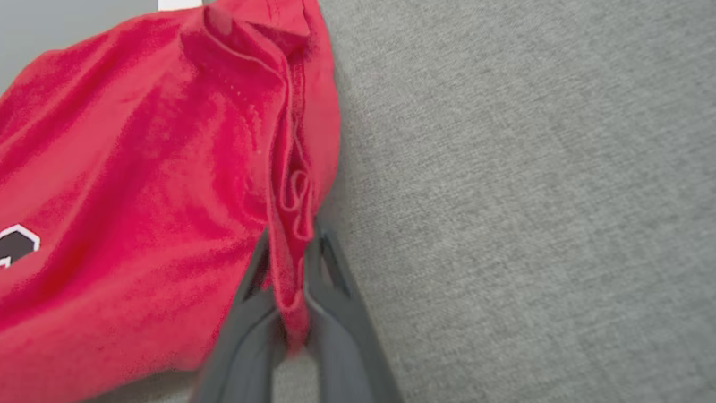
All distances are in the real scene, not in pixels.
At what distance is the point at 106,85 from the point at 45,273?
0.355 feet

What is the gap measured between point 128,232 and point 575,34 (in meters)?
0.167

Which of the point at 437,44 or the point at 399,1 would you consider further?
the point at 399,1

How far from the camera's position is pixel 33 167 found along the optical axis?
0.640 ft

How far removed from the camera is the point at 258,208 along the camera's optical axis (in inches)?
5.40

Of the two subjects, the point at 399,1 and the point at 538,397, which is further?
the point at 399,1

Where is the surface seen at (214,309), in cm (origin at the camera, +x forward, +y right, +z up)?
(12.5, -4.1, -3.1)

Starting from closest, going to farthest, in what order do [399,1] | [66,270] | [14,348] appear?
1. [14,348]
2. [66,270]
3. [399,1]

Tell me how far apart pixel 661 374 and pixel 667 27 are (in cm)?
10.2

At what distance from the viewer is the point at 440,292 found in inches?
4.68

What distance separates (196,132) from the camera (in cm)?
16.1

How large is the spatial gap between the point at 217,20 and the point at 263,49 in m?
0.023

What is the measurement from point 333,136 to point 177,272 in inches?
2.53

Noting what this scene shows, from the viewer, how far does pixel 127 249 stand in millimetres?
149

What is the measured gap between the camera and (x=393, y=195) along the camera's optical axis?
5.35 inches

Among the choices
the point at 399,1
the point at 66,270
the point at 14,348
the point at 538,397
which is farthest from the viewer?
the point at 399,1

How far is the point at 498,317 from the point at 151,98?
13.9 cm

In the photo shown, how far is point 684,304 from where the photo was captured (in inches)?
4.16

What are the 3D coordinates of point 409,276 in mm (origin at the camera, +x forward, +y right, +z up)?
(123, 13, -20)

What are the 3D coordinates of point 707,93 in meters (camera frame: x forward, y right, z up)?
(0.128, 0.093, 0.029)

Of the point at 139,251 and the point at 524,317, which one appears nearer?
the point at 524,317

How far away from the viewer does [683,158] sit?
4.76 inches

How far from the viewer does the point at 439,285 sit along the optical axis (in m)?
0.120
